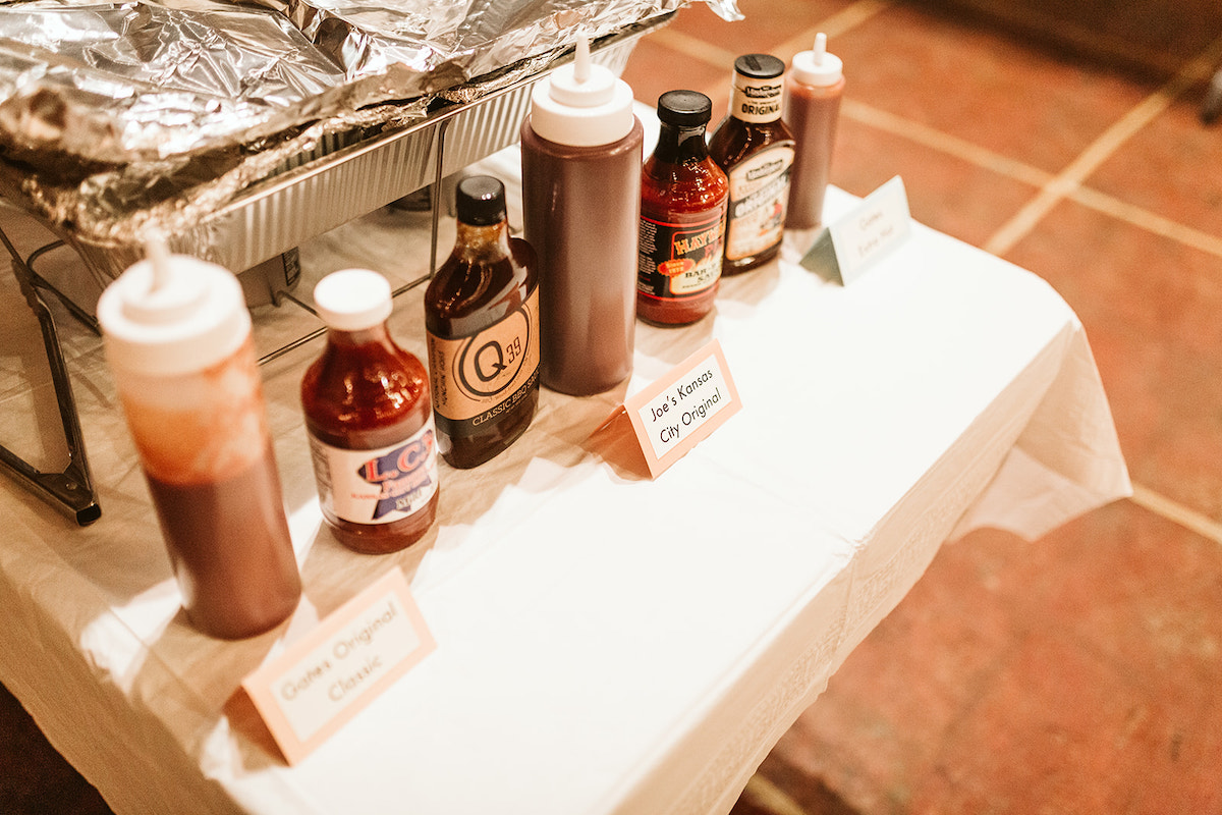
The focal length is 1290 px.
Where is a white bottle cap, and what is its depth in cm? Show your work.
Location: (172, 314)
Endpoints: (98, 322), (245, 308)
Size in the image = sqrt((245 - 98)**2 + (322 - 308)**2) = 148 px
Physical size ~ 6.8 cm
Distance from the camera = focal length * physical size / size in the image = 1290 * 6.8 / 148 = 59.3 cm
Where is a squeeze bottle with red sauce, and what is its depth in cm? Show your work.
Location: (204, 437)
Endpoints: (153, 243), (252, 636)
Size in the image = sqrt((252 - 153)**2 + (636 - 243)**2) = 405 px
Physical size ~ 20.0 cm
Distance from the camera = focal length * physical size / size in the image = 1290 * 20.0 / 405 = 63.7 cm
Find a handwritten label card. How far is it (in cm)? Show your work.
Location: (340, 666)
Endpoints: (269, 729), (413, 600)
Size in the image = sqrt((413 - 269)**2 + (729 - 600)**2) = 193 px
Physical size ~ 10.7 cm
Distance from the camera = focal length * physical size / size in the image = 1290 * 10.7 / 193 = 71.5 cm
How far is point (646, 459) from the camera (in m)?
0.88
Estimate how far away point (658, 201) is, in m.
0.91
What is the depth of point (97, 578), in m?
0.79
